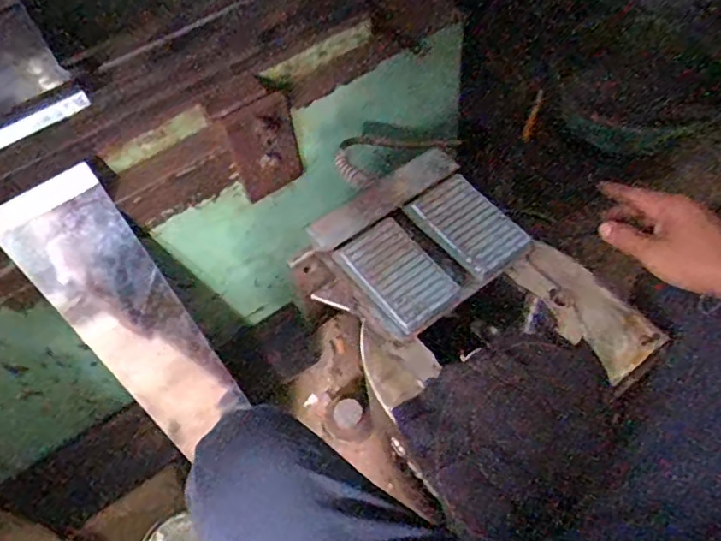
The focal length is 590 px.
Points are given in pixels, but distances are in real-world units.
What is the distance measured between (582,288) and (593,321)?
0.108ft

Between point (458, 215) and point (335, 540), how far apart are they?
1.018 ft

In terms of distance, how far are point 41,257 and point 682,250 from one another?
616mm

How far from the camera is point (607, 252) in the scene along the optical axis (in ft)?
1.811

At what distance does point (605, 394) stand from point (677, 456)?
7.1 centimetres

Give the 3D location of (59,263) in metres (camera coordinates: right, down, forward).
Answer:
(-0.317, -0.008, 0.626)

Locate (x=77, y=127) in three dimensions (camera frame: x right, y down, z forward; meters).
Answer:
(-0.297, -0.149, 0.623)

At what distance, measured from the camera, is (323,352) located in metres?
1.029

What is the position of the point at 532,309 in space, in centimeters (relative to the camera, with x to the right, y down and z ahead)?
(15.8, 3.6, 54.5)

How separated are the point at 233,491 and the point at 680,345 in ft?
1.309

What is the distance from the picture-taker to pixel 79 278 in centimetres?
64.2

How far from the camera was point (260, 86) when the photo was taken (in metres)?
0.672

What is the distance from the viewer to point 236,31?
2.059 feet

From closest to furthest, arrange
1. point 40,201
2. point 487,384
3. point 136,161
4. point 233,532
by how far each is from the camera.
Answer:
point 233,532 → point 487,384 → point 40,201 → point 136,161

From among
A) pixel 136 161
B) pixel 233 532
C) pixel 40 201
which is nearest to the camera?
pixel 233 532

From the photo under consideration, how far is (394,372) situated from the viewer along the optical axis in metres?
0.526

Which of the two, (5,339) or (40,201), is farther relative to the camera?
(5,339)

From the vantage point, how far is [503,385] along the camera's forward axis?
52.1 cm

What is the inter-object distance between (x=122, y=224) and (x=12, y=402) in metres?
0.279

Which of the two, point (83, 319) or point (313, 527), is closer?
point (313, 527)

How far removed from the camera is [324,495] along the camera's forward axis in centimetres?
48.6

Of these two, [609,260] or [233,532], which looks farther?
[609,260]

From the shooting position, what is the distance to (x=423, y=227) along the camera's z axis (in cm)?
58.1
